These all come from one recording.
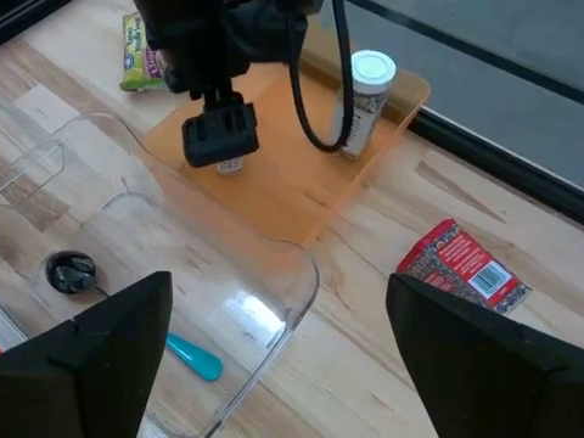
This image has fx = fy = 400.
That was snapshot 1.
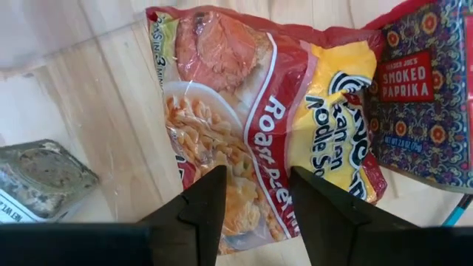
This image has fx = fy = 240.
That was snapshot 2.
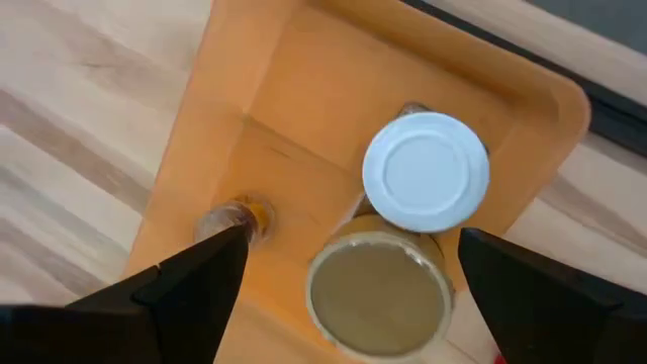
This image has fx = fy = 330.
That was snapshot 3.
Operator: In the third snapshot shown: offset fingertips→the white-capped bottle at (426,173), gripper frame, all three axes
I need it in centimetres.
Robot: 2.6 centimeters right, 1.7 centimeters up and 1.7 centimeters forward in the hand's frame.
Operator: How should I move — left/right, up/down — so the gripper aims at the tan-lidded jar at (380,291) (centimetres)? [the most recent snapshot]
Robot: Adjust 1.2 centimeters right and 3.0 centimeters down.
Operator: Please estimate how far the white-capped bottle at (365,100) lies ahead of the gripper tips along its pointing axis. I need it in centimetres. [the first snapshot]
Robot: The white-capped bottle at (365,100): 28.9 centimeters.
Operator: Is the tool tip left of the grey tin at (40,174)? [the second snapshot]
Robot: No.
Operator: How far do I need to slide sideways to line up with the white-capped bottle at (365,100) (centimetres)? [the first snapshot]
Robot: Around 10.3 centimeters right.
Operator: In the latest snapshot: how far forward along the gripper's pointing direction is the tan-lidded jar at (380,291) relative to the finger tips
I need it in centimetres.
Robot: The tan-lidded jar at (380,291): 1.1 centimeters.
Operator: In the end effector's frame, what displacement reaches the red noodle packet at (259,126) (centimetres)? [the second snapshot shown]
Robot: 0.1 centimeters left, 2.4 centimeters up and 0.2 centimeters back to get there.
